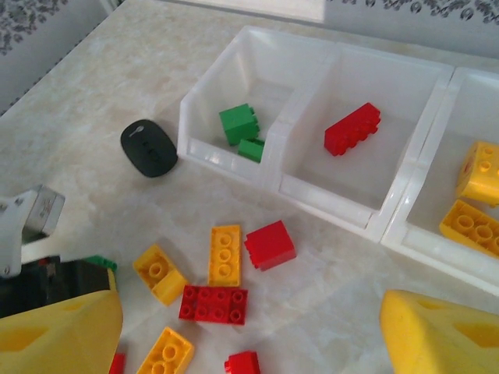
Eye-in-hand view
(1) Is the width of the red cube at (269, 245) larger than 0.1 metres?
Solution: no
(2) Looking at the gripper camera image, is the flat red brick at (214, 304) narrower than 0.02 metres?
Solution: no
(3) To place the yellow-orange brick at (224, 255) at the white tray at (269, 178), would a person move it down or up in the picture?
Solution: up
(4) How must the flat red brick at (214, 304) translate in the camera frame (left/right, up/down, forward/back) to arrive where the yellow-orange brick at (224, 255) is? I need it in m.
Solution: right: 0.008 metres / up: 0.039 metres / forward: 0.033 metres
